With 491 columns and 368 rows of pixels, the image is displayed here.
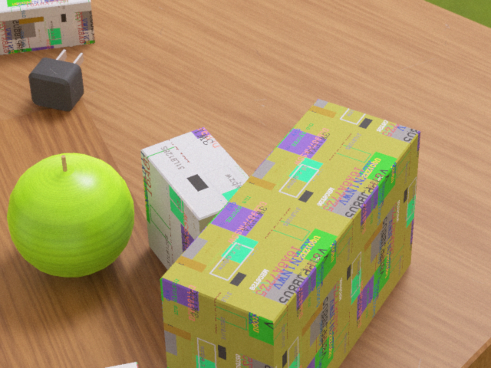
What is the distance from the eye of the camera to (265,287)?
66.9cm

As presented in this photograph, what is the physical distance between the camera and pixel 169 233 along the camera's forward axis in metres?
0.795

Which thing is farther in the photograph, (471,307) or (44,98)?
(44,98)

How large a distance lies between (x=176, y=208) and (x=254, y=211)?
74 mm

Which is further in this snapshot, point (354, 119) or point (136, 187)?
point (136, 187)

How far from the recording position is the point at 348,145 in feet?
2.460

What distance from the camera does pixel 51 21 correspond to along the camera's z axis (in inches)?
38.74

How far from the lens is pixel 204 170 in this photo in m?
0.775

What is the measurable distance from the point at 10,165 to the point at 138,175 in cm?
8.3

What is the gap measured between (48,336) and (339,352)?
0.162 metres

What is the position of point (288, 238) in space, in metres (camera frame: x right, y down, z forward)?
(0.021, 0.027, 0.695)

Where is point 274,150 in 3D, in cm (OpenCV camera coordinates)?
(1.5, -1.8, 74.8)

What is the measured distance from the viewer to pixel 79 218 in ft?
2.547

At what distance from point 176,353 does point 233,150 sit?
0.231m

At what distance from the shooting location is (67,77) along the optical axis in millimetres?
926

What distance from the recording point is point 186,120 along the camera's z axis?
933mm

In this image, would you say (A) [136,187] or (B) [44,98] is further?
(B) [44,98]
